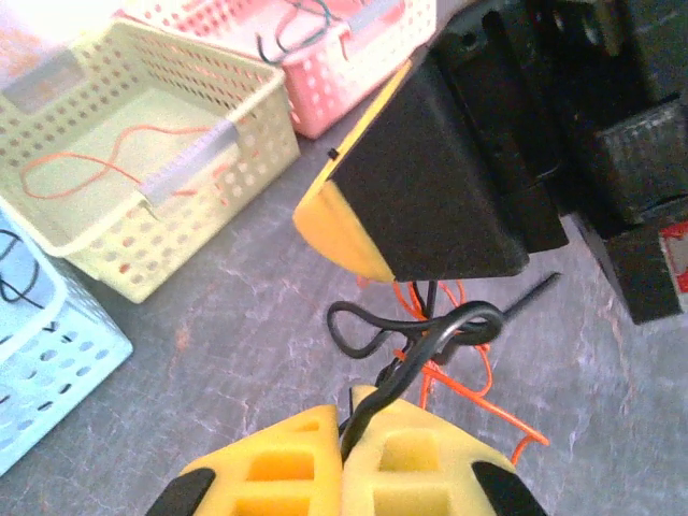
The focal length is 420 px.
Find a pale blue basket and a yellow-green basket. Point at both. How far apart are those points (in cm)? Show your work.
Pale blue basket: at (60, 346), depth ≈ 25.4 cm
Yellow-green basket: at (125, 77), depth ≈ 49.0 cm
Difference across the image ≈ 27.7 cm
Depth difference = 49.0 − 25.4 = 23.6 cm
Distance = √(difference across the image² + depth difference²) = √(27.7² + 23.6²) = 36.4 cm
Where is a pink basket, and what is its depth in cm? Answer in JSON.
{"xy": [371, 38], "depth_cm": 36.8}
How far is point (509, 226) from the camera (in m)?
0.106
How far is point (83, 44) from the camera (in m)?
0.449
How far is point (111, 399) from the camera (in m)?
0.289
